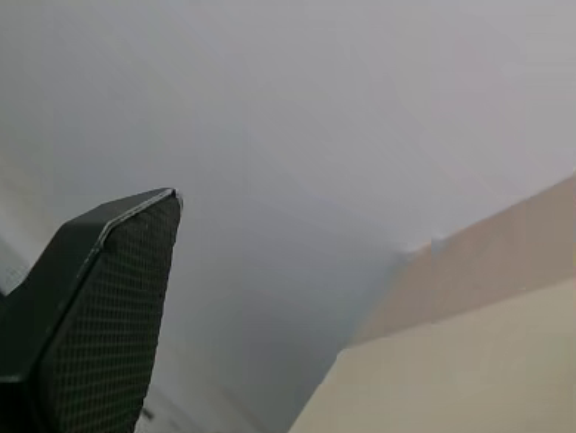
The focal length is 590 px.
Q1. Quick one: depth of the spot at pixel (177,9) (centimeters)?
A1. 80.4 cm

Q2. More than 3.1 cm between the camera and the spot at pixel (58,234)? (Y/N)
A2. Y

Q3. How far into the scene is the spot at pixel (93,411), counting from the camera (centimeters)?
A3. 7.1 cm

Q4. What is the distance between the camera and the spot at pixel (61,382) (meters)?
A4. 0.064 m

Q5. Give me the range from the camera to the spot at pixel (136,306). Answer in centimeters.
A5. 8.3 cm

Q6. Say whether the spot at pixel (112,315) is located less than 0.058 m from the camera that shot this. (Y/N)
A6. N

